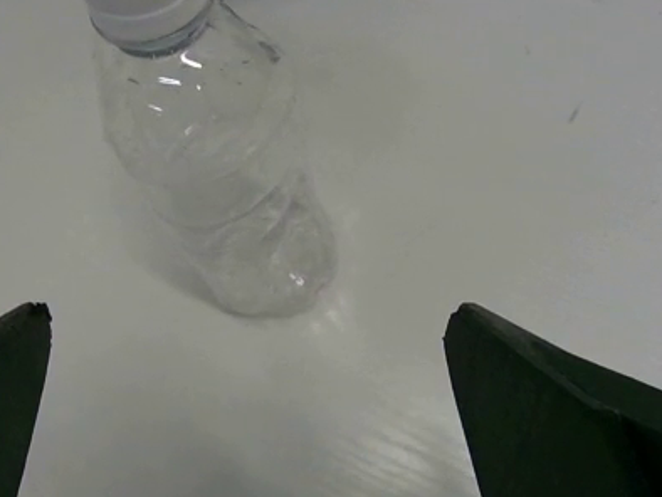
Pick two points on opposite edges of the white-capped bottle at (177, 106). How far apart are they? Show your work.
True span ~ 5.4 cm
Edges: (105, 125), (289, 78)
Span in pixels = sqrt((289 - 105)**2 + (125 - 78)**2) = 190 px
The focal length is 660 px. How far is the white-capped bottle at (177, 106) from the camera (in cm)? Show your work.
Depth = focal length * true span / span in pixels = 660 * 5.4 / 190 = 18.8 cm
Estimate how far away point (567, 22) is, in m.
0.351
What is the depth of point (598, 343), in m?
0.284
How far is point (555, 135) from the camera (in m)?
0.327
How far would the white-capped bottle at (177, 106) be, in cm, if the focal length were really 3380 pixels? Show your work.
Depth = focal length * true span / span in pixels = 3380 * 5.4 / 190 = 96.1 cm
